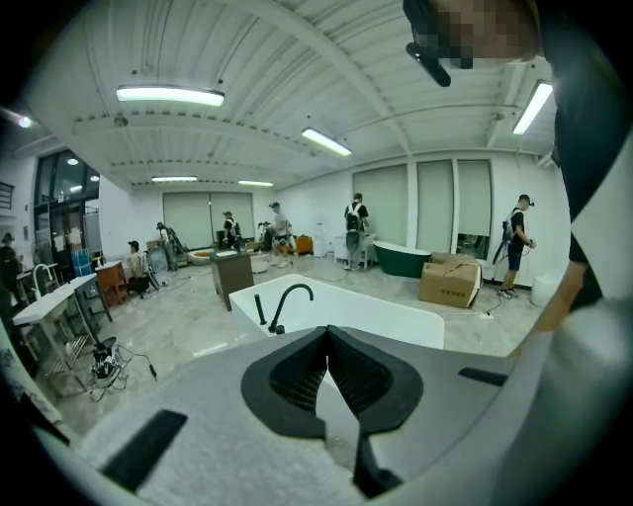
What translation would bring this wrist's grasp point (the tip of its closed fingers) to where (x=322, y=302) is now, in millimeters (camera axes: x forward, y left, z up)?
(1201, -16, -398)

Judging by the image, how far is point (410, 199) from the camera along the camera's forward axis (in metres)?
2.992

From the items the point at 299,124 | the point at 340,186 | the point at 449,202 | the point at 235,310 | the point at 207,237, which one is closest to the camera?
the point at 235,310

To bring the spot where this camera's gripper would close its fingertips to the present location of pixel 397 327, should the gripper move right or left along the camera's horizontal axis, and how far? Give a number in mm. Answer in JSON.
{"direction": "right", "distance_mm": 494}

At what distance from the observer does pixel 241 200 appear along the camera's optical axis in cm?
537.7

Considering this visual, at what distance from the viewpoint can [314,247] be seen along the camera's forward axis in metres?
4.716

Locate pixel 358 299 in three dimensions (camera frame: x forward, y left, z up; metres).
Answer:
(1.088, -0.291, -0.356)

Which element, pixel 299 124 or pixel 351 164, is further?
pixel 351 164

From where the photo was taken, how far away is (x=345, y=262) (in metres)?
3.982

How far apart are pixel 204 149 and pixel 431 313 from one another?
4.289 metres

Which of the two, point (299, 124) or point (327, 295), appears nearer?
point (327, 295)

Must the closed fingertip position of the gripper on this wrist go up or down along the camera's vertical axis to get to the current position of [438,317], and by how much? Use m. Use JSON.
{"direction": "down", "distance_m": 0.341}

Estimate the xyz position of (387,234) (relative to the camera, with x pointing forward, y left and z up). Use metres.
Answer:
(3.573, -1.691, 0.468)

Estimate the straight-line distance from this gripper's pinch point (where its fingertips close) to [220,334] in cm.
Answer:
185.1

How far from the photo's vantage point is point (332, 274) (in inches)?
124.28

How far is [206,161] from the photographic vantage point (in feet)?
9.151

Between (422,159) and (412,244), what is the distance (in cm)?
196.4

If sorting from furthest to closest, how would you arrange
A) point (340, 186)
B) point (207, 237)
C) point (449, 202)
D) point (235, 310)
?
point (207, 237), point (340, 186), point (449, 202), point (235, 310)

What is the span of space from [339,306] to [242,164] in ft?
14.028

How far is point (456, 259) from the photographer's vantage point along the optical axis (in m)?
1.805

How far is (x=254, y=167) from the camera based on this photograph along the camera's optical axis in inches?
148.26

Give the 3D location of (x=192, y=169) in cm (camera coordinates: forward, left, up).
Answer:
(298.4, 345.3, 226.9)

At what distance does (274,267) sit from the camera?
3.713 metres

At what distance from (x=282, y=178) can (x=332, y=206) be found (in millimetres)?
2045

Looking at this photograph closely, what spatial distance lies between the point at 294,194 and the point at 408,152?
3905mm

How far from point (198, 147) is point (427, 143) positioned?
15.293 ft

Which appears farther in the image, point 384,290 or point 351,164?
point 351,164
